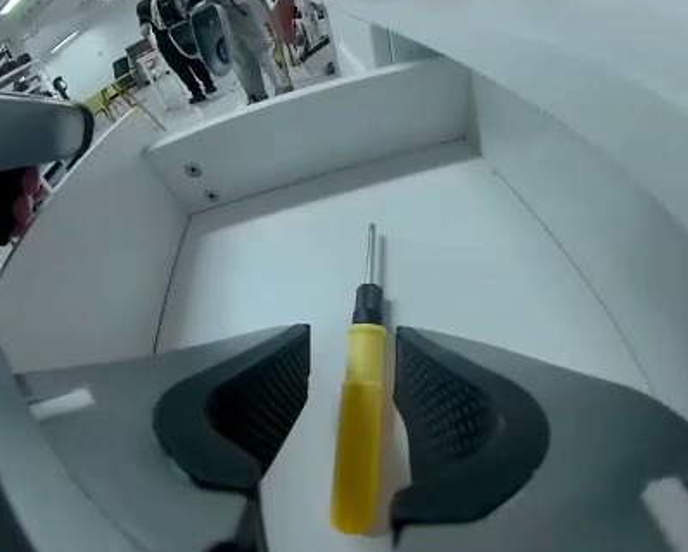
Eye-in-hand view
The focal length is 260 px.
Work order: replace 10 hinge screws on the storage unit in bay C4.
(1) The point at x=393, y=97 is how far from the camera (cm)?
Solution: 17.1 centimeters.
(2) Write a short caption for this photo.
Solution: A robot gripper reaches for a yellow-handled screwdriver lying in a white drawer.
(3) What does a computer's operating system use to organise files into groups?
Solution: Folders, also called directories
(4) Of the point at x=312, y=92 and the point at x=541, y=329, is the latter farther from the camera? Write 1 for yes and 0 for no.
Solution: 0
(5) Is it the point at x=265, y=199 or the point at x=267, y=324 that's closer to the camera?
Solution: The point at x=267, y=324.
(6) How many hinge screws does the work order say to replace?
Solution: 10 hinge screws
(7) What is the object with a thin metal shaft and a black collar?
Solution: A screwdriver
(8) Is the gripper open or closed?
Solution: The gripper is open.
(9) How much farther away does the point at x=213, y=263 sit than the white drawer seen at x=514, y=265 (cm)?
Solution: 5.9 centimeters.
